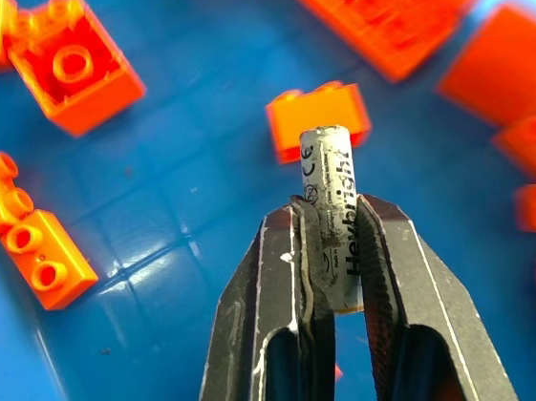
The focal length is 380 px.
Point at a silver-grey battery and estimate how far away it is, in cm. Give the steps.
Location: (331, 214)
Opposite edges: (323, 126), (342, 312)
Apparent size = sqrt((342 - 323)**2 + (312 - 126)**2) = 187 px
Real size ~ 4.7 cm
Depth = focal length * real size / apparent size = 380 * 4.7 / 187 = 9.6 cm
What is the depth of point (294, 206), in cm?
9.3
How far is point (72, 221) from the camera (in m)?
0.13
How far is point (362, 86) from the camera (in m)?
0.15
